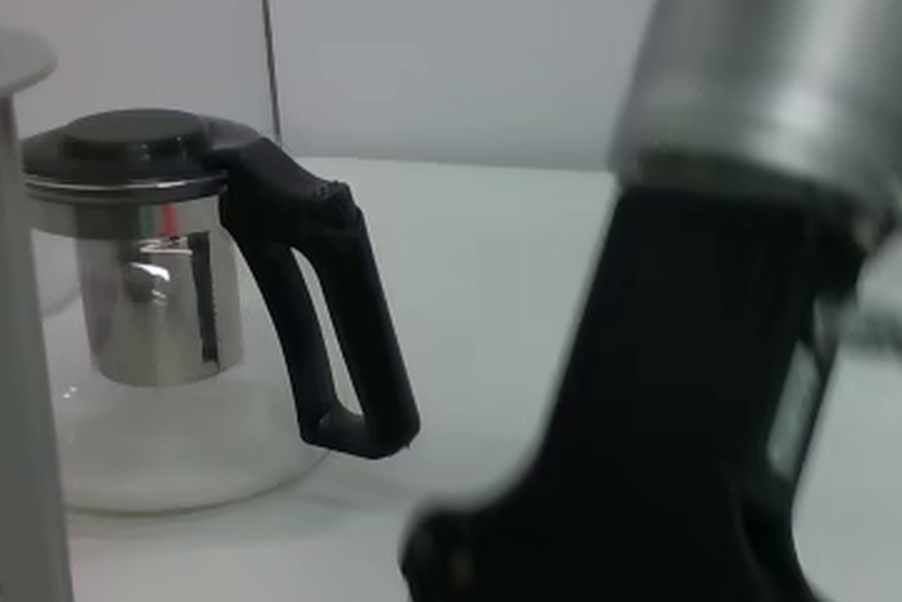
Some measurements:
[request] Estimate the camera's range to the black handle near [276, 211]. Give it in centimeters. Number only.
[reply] 46.8
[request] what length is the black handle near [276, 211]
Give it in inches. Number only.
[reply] 4.3
